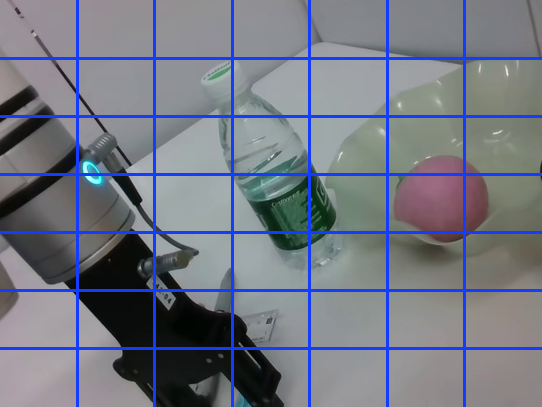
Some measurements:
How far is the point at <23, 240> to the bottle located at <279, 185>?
187 mm
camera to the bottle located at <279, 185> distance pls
411 mm
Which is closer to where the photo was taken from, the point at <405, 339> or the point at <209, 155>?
the point at <405, 339>
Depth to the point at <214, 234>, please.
572 mm
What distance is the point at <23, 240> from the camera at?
282 mm
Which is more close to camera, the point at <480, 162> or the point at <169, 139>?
the point at <480, 162>
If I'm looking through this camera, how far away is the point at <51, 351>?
538 mm
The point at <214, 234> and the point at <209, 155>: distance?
185 mm
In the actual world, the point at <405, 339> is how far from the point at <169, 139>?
597 mm
